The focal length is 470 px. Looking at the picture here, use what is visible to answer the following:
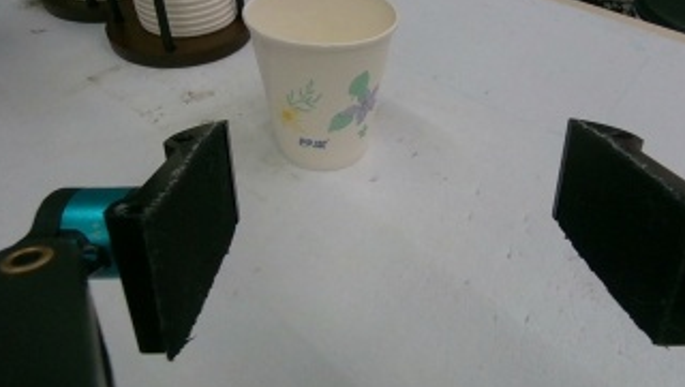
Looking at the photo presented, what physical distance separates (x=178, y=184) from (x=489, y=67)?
30.6 cm

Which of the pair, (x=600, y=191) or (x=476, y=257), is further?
(x=476, y=257)

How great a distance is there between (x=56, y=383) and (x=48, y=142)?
0.873 feet

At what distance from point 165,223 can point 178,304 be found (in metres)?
0.015

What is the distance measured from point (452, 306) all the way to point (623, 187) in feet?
0.403

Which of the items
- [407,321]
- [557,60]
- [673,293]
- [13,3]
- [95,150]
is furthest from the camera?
[13,3]

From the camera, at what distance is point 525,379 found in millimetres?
178

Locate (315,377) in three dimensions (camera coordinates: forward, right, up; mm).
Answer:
(178, -10, -69)

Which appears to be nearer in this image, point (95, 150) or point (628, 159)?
point (628, 159)

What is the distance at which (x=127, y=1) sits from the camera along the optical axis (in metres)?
0.370

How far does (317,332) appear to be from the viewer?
0.625 ft

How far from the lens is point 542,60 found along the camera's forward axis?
0.349m

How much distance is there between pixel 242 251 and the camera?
0.218 m

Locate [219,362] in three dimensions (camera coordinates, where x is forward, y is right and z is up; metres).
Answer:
(0.182, -0.047, -0.065)

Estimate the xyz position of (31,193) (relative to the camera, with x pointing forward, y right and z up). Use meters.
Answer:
(0.241, -0.158, 0.000)

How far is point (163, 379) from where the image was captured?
17.7cm

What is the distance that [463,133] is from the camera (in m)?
0.283

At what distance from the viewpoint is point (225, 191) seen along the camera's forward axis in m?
0.111

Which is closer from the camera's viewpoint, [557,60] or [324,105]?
[324,105]

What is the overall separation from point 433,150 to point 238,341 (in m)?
0.151

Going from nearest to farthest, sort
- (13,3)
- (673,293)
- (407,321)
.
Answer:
(673,293)
(407,321)
(13,3)

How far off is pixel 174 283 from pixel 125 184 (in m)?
0.187

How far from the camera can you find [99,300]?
0.200m
